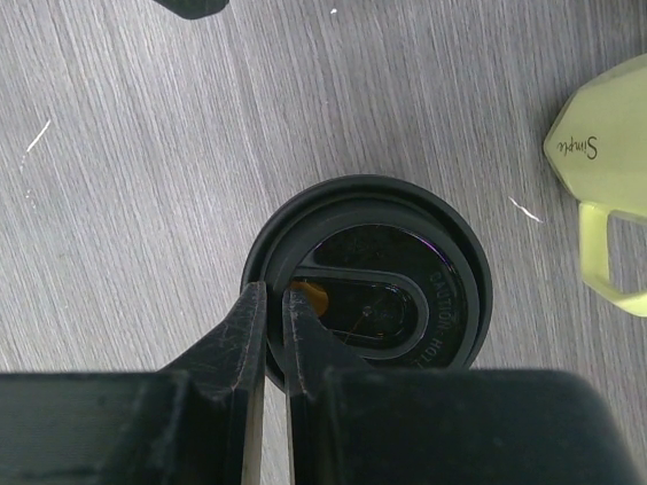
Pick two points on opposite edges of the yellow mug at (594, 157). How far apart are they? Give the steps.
True span ≈ 10.3 cm
Endpoints: (594, 78), (594, 290)
Apparent span = 290 - 78 = 212 px
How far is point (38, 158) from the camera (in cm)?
27.1
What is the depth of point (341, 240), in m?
0.145
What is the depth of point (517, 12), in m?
0.244
